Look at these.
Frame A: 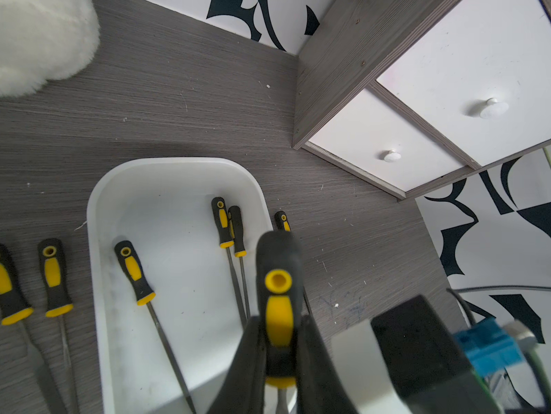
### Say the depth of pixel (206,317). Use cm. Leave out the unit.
25.8

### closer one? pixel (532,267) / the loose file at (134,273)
loose file at (134,273)

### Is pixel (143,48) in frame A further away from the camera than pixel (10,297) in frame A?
yes

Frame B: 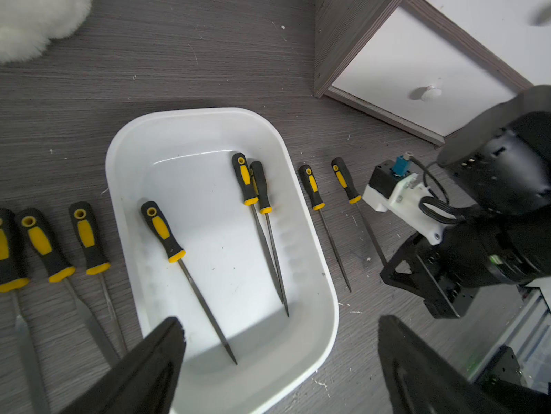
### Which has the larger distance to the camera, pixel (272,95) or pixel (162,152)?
pixel (272,95)

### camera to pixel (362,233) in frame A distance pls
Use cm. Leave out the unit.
45.5

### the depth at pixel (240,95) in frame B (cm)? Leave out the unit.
32.3

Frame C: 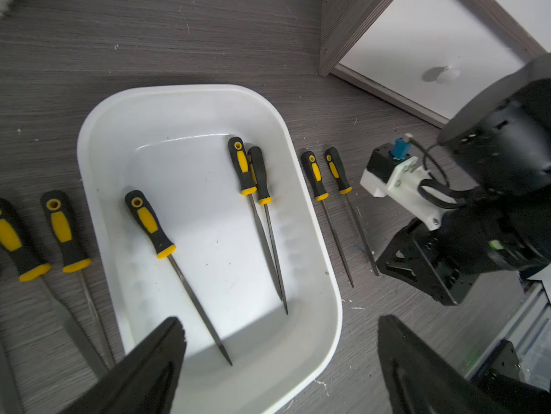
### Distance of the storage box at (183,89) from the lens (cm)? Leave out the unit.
18.6

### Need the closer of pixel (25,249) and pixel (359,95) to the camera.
pixel (25,249)

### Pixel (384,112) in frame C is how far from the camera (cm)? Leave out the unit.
39.6

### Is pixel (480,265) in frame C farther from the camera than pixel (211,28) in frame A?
no

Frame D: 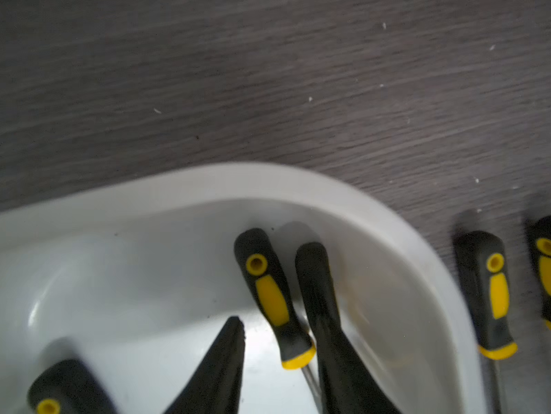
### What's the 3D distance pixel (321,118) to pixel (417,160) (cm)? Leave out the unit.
4.9

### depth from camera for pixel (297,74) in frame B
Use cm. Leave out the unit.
38.0

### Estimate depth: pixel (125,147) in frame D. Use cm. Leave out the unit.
9.4

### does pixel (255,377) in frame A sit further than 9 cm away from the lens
no

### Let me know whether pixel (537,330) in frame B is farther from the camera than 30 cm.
yes

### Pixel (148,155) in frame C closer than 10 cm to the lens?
no

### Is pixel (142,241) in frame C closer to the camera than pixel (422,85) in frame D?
no

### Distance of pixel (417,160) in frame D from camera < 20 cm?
yes

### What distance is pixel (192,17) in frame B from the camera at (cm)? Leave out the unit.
32.1

